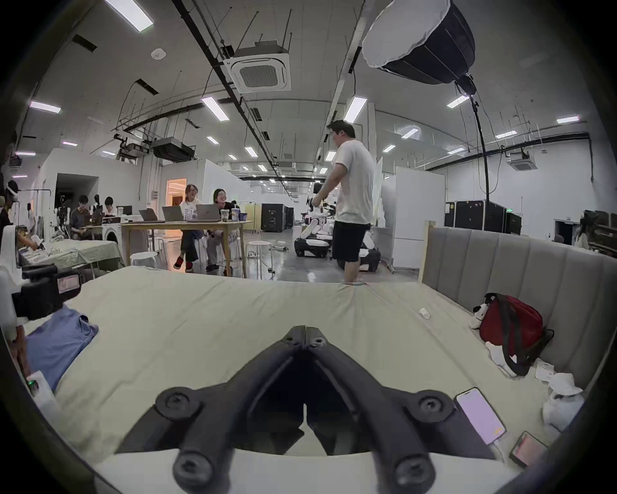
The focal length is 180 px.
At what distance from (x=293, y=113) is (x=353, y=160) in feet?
19.45

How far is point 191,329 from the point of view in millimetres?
442

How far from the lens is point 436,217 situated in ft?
8.59

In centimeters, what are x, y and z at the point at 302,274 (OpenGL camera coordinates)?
(-8.2, -39.4, -258.3)

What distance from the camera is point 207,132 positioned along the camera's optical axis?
5.66 m

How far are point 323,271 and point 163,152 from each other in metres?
6.81

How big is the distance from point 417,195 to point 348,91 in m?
4.09

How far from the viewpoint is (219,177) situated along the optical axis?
6486 millimetres

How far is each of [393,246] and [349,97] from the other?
494.0 cm

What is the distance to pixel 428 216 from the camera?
2.64m

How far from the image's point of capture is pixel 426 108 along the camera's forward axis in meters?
3.95

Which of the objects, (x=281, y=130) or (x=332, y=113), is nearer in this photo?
(x=332, y=113)

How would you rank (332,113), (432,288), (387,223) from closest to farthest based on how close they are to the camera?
(432,288) → (387,223) → (332,113)

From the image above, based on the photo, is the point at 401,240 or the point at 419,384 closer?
the point at 419,384

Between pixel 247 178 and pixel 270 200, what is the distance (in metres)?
1.45

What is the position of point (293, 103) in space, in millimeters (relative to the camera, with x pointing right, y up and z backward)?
(-520, 4855, -4954)

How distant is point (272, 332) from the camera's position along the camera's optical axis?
0.50 m

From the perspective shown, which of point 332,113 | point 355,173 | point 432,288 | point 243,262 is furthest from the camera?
point 332,113

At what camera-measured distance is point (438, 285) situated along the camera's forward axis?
80.4 cm

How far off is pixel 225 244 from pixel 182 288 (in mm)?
1026

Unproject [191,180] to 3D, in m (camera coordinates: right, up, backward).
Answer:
(-4.440, 2.512, -5.701)

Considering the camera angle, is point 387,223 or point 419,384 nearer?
point 419,384

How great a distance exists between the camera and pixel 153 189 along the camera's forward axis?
204.58 inches
